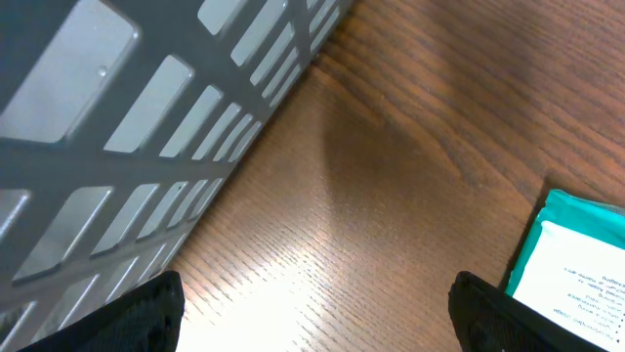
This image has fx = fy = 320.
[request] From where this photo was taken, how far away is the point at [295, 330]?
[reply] ~0.209 m.
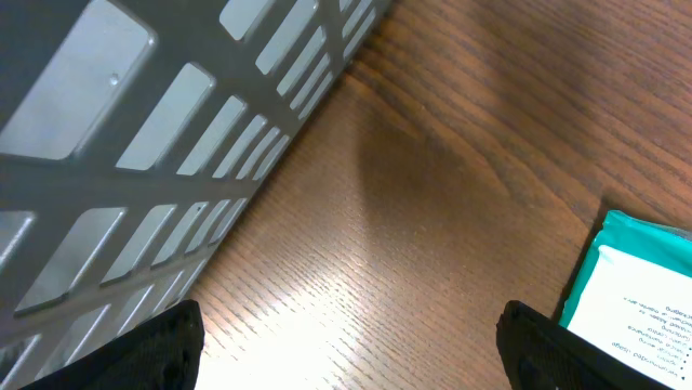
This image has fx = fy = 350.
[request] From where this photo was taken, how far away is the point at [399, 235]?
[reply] ~0.208 m.
